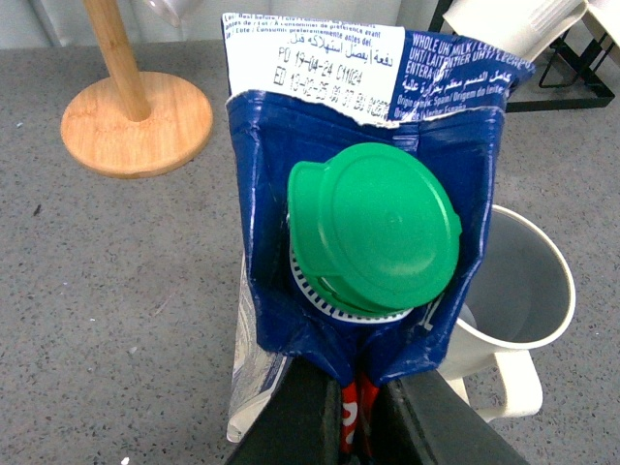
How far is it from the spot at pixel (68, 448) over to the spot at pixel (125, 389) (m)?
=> ~0.039 meters
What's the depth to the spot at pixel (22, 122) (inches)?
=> ~13.4 inches
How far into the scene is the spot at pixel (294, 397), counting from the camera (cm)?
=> ~6.4 centimeters
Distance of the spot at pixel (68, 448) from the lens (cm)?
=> ~21.2 centimeters
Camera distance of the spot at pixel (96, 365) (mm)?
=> ~236 millimeters
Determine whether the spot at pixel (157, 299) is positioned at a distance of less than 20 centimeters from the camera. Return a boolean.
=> False
